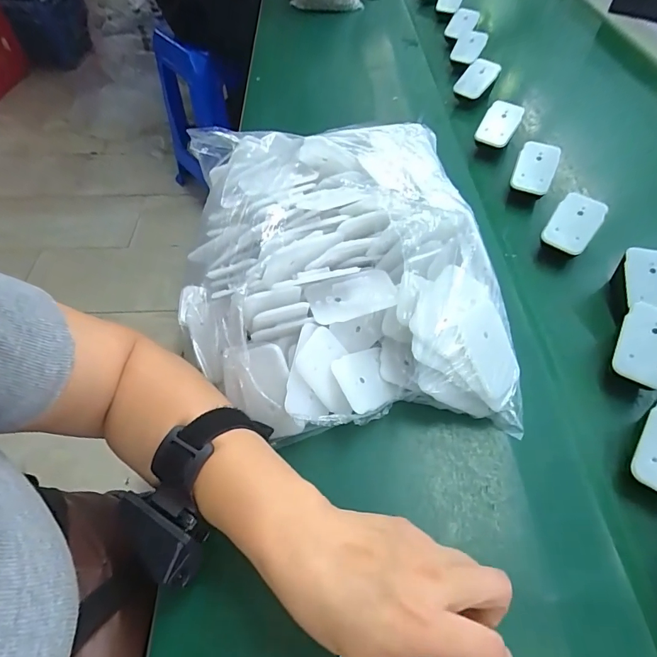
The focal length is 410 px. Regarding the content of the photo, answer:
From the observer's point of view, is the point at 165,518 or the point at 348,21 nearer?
the point at 165,518

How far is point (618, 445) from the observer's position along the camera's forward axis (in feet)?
1.058

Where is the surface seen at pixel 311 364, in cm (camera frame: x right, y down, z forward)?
(-1.3, 2.6, 30.3)

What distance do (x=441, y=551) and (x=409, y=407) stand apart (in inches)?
4.43

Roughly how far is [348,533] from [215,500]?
78mm

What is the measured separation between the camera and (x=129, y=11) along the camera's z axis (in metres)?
1.460

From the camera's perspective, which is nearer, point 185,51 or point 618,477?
point 618,477

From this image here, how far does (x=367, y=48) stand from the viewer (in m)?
0.737

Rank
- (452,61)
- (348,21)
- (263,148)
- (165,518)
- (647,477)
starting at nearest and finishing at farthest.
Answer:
(165,518)
(647,477)
(263,148)
(452,61)
(348,21)

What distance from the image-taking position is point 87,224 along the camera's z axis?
58.56 inches

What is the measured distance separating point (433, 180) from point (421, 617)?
12.03 inches

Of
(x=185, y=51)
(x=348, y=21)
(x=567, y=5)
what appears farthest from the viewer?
(x=185, y=51)

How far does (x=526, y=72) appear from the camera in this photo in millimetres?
1134

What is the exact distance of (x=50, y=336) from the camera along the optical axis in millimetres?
233

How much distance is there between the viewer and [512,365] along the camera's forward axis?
0.314m

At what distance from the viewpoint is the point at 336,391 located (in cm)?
30.3

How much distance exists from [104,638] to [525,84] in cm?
142.6

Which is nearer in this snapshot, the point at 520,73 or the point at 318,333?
the point at 318,333

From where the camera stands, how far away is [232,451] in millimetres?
255

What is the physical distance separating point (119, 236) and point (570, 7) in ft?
4.664

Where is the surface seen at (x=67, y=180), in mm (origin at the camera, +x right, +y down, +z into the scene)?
(-1010, -570, 1594)

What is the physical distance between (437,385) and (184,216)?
54.36 inches

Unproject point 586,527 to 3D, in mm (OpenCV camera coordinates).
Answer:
(175, 135, 280)
